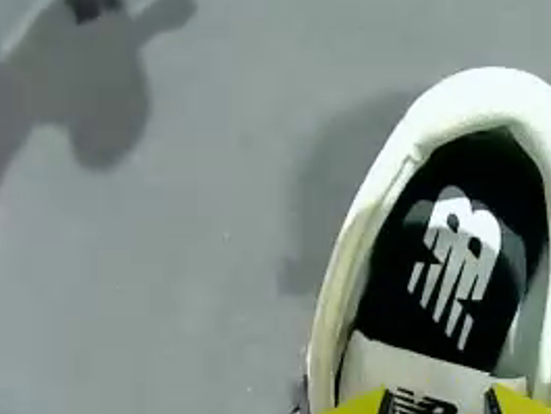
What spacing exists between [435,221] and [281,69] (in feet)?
0.42

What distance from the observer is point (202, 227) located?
0.798 ft

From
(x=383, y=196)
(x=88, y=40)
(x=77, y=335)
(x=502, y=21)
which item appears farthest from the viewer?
(x=88, y=40)

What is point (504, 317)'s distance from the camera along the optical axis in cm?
14.7

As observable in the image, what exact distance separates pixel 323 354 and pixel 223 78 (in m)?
0.18

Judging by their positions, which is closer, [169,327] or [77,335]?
[169,327]

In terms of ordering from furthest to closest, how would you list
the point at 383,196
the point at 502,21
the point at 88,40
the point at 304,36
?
the point at 88,40
the point at 304,36
the point at 502,21
the point at 383,196

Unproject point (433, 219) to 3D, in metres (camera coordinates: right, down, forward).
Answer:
(0.058, 0.004, 0.156)

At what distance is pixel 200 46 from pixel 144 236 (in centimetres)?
11.5

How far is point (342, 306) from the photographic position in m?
0.13

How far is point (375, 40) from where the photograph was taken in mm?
221

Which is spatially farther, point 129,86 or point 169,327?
point 129,86

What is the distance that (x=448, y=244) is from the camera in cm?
15.5

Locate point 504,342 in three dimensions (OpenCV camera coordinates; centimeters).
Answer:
(8.5, 5.3, 14.7)

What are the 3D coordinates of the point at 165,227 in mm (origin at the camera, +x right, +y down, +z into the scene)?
(-65, 11, 252)

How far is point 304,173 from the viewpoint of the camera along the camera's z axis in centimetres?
22.6

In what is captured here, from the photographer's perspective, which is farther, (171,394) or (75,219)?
(75,219)

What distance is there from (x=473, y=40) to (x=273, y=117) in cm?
11.3

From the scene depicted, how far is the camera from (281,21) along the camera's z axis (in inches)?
9.50

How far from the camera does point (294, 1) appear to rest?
0.24 metres

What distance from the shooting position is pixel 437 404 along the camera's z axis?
0.11 metres

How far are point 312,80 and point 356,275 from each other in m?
0.14

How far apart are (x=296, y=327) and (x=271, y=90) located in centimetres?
12.5
